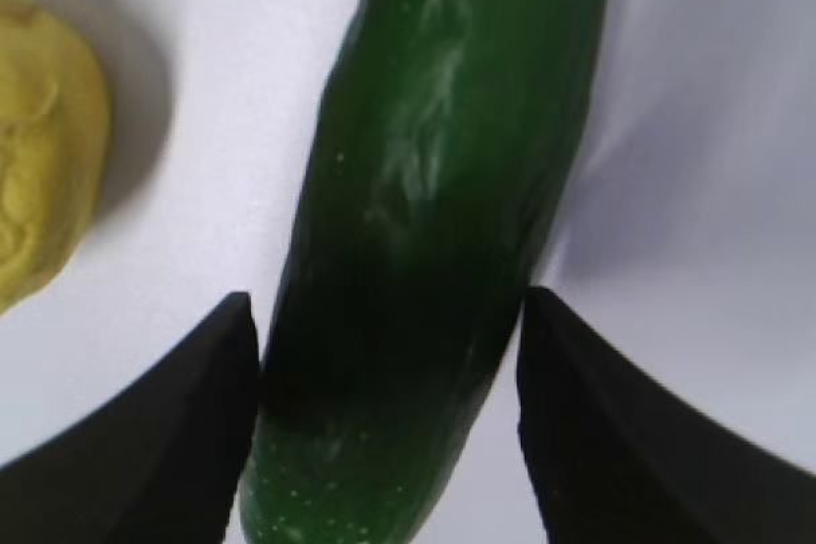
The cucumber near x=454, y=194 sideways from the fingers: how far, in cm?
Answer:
right: 1.0 centimetres
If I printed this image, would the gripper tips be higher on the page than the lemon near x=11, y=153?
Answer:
no
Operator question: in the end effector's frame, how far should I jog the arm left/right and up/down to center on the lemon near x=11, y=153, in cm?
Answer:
left: 6.2 centimetres / up: 3.4 centimetres
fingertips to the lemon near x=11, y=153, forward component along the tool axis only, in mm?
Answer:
6 millimetres
